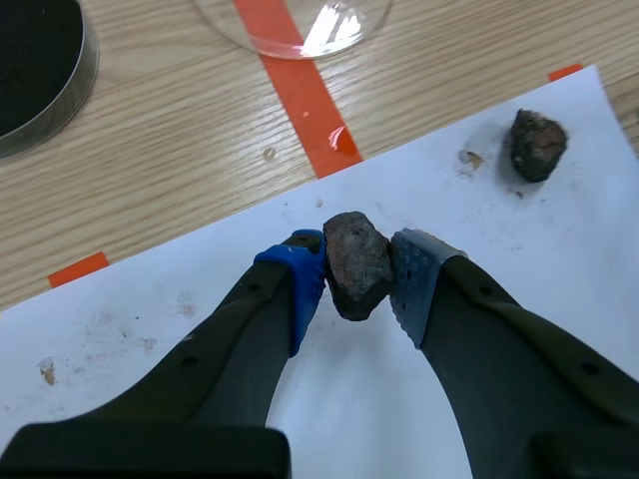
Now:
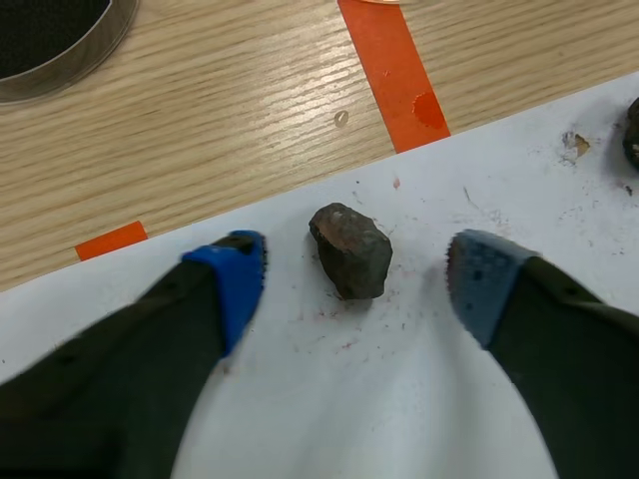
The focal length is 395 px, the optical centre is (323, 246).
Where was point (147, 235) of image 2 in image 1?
[109, 262]
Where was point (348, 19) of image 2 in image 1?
[271, 73]
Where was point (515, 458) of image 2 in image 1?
[442, 433]
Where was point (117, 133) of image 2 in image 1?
[80, 180]
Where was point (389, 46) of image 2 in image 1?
[306, 92]
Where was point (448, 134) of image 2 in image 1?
[361, 159]
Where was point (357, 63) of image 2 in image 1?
[280, 108]
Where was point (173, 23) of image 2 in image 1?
[125, 88]
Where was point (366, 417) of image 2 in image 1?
[306, 405]
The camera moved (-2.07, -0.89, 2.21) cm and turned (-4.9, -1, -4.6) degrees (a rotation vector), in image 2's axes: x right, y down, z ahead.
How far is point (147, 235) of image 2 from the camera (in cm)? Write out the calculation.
Match in image 1: (109, 262)
Lens distortion: small
Corrected for the turn = (109, 262) rotated by (4.9, 1, 4.6) degrees = (118, 211)
Shift in x = 118 - 147 = -29 px
Pixels from centre = 118 - 323 = -205 px
Depth = (focal length * move right - pixels from centre * move ahead) / shift = (395 * (-2.07) - (-205) * 2.21) / (-29) = (-817.65 - (-453.05)) / (-29) = -364.6 / (-29) = 12.6 cm
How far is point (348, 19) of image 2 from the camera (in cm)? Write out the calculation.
Match in image 1: (271, 73)
Lens distortion: small
Corrected for the turn = (271, 73) rotated by (4.9, 1, 4.6) degrees = (292, 28)
Shift in x = 292 - 348 = -56 px
Pixels from centre = 292 - 323 = -31 px
Depth = (focal length * move right - pixels from centre * move ahead) / shift = (395 * (-2.07) - (-31) * 2.21) / (-56) = (-817.65 - (-68.51)) / (-56) = -749.14 / (-56) = 13.4 cm
